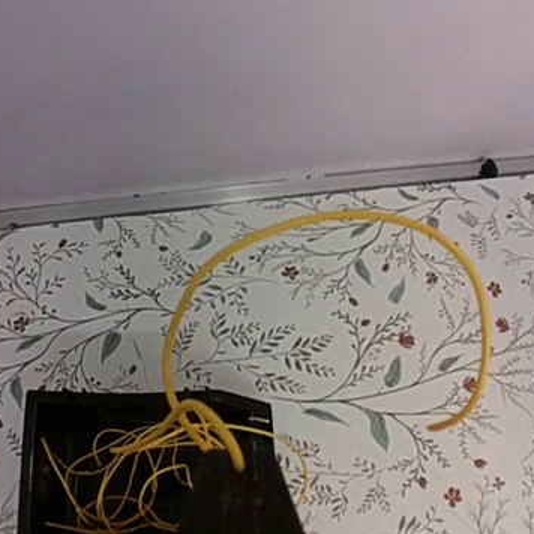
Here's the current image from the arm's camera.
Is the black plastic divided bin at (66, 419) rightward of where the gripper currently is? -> no
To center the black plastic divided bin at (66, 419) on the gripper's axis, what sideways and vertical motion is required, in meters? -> Go 0.126 m to the left and 0.198 m down.
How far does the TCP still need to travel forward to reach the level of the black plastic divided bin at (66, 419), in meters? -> Still 0.178 m.
